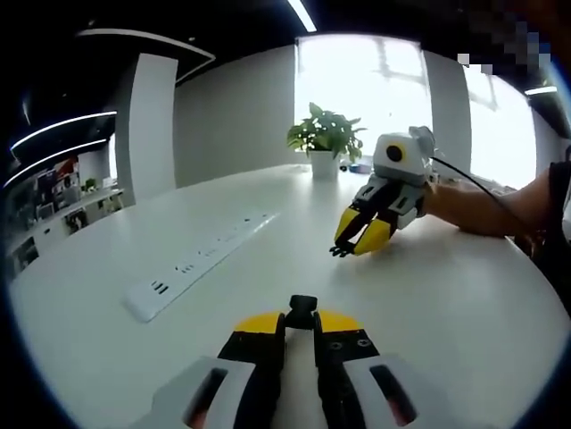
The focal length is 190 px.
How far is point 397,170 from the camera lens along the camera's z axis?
0.213m

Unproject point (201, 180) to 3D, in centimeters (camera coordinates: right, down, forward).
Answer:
(-144.1, -68.6, 261.7)

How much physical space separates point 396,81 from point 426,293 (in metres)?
2.545

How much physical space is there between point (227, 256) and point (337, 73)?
2.545m

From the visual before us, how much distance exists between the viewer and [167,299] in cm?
14.6

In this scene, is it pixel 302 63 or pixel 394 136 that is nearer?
pixel 394 136

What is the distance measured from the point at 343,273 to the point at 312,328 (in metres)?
0.093

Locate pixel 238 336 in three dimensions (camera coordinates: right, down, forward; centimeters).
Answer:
(-2.6, 5.2, 7.5)

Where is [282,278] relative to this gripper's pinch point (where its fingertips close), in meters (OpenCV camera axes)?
(-0.010, 0.004, 0.066)

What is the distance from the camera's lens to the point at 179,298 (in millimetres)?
152

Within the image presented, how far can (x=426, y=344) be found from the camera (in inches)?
3.86

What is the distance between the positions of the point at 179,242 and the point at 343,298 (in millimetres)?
252

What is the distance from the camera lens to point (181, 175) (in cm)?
267.0

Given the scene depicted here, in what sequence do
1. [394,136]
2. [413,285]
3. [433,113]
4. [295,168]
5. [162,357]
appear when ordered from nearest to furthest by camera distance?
[162,357] → [413,285] → [394,136] → [295,168] → [433,113]

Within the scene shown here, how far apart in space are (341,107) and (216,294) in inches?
94.74

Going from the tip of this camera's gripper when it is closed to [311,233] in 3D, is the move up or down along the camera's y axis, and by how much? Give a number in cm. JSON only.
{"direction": "up", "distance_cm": 3.8}

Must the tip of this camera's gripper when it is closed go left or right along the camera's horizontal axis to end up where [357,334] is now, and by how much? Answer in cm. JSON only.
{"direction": "right", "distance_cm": 3.2}

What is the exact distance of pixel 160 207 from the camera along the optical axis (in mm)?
461

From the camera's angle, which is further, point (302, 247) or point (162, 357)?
point (302, 247)

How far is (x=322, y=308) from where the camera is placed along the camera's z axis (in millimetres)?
149

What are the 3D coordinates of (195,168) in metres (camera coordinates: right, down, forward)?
(-1.530, -0.882, 2.558)

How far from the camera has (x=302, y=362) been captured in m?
0.102

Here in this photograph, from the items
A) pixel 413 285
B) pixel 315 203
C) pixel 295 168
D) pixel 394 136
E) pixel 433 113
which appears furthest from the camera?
pixel 433 113

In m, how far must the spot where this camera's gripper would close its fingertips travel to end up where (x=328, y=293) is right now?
0.057

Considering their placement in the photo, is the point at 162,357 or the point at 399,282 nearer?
the point at 162,357

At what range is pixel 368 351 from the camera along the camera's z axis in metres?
0.060

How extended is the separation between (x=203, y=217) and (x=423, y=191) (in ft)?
1.301
